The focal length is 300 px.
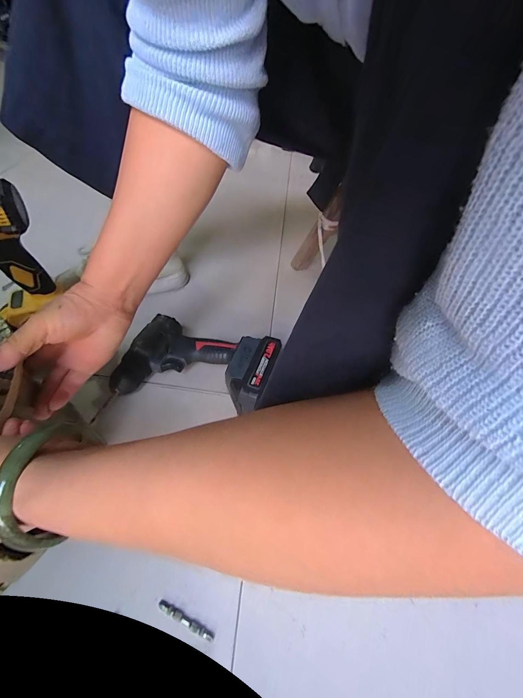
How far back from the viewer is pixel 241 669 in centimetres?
27.9

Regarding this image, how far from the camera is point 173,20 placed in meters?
0.197

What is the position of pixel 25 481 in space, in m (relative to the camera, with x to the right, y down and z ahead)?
(-0.120, 0.067, 0.153)

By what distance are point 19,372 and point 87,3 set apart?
371 millimetres

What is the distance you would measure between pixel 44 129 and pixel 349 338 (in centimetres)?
47.7

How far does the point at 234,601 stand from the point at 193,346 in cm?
31.5

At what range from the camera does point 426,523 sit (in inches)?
3.67

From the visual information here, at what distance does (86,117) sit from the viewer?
1.234 ft

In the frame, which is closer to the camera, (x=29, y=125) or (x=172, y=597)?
(x=172, y=597)

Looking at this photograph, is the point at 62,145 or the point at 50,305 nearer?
the point at 50,305

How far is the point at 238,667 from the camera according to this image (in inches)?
11.03

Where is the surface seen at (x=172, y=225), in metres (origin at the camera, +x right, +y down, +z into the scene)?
(-0.084, -0.117, 0.284)

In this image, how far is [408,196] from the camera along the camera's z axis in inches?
5.39

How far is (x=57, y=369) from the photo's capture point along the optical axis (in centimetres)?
31.8

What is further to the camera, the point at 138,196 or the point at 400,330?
the point at 138,196

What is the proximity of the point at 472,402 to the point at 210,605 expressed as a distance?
35.8 cm

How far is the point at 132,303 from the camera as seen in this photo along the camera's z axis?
1.026 ft

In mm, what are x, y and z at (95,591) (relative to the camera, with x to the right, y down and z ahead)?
(-169, 247, 307)

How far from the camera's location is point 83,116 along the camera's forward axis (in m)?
0.375

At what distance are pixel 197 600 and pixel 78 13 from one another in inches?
24.46

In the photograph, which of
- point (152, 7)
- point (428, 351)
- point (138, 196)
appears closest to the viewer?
point (428, 351)

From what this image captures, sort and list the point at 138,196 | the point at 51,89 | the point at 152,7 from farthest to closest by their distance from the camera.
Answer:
the point at 51,89, the point at 138,196, the point at 152,7

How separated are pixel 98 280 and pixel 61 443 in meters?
0.159
